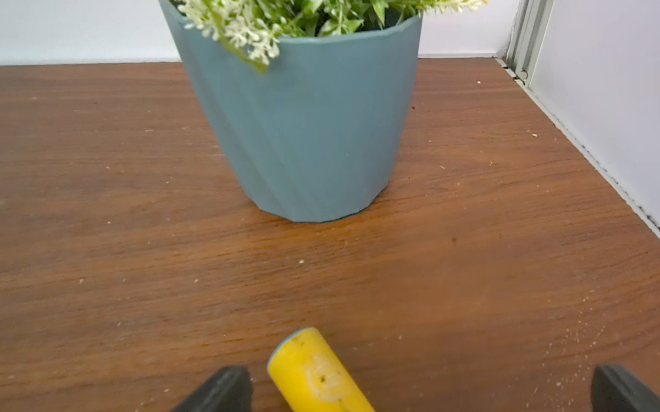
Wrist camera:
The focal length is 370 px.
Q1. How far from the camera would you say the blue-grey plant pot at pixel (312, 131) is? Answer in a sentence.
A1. The range from the camera to the blue-grey plant pot at pixel (312, 131) is 7.6 inches.

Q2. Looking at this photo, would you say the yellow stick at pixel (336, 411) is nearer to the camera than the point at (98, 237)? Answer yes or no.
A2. yes

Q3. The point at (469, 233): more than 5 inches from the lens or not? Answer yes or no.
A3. yes

